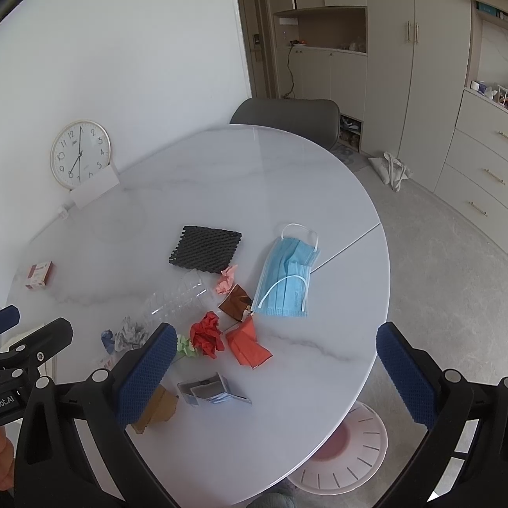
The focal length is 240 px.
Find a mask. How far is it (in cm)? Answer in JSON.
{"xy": [288, 278], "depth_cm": 38.1}
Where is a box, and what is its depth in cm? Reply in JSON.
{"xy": [212, 391], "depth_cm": 27.3}
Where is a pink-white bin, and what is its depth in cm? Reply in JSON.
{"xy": [343, 449], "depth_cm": 50.3}
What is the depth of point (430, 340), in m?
0.99
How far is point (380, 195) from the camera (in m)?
1.65
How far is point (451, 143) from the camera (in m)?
1.20
